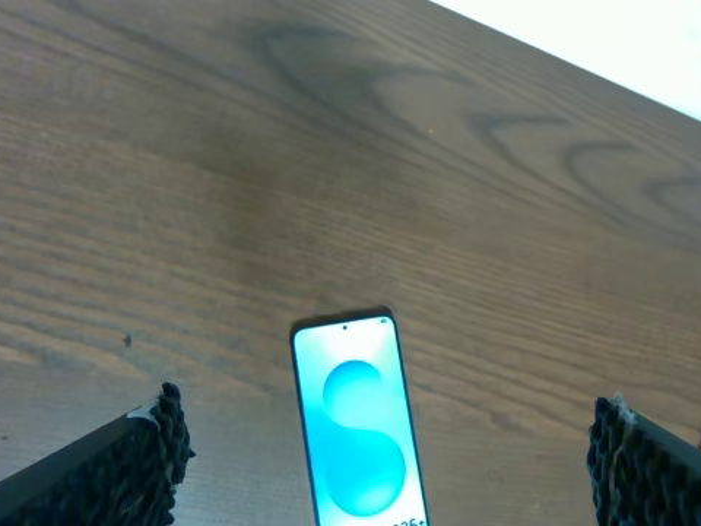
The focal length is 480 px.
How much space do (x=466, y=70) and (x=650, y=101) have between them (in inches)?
8.74

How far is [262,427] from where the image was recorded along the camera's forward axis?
0.311 meters

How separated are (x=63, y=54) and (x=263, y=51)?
0.129 metres

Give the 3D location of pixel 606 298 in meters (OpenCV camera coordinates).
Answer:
(0.231, 0.032, 0.406)

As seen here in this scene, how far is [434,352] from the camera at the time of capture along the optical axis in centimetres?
35.2

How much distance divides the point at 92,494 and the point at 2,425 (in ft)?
0.859

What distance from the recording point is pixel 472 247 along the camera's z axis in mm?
378

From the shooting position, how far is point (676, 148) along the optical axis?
46.9 cm

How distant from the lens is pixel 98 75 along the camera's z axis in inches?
12.82

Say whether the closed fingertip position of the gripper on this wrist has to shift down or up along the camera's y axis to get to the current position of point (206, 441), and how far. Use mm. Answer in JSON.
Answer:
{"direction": "down", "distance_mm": 77}

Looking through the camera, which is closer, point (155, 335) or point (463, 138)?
point (155, 335)

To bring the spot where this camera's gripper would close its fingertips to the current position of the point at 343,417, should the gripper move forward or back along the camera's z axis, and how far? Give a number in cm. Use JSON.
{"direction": "forward", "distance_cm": 22.1}

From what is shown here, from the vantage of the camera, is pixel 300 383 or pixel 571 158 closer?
pixel 300 383

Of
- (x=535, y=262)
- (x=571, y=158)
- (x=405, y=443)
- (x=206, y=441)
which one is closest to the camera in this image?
(x=206, y=441)

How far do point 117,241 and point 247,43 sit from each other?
0.565ft

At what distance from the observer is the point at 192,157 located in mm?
332

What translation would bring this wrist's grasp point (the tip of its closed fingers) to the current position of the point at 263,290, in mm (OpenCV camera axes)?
(-66, -16, 233)

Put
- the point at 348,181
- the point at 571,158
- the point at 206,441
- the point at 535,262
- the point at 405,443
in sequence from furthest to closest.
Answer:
the point at 571,158, the point at 535,262, the point at 348,181, the point at 405,443, the point at 206,441

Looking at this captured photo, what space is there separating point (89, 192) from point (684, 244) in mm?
516

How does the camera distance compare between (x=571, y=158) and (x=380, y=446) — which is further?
(x=571, y=158)

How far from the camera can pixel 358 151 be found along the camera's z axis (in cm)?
36.7

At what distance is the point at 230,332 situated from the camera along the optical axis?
31.7 cm

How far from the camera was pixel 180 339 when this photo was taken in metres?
0.308

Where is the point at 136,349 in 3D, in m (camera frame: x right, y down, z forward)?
(-0.129, 0.053, 0.301)

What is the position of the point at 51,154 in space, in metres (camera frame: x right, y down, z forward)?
(-0.184, -0.067, 0.309)

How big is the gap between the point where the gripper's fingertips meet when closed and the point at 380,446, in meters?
0.241

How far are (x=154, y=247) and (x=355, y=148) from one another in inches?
6.29
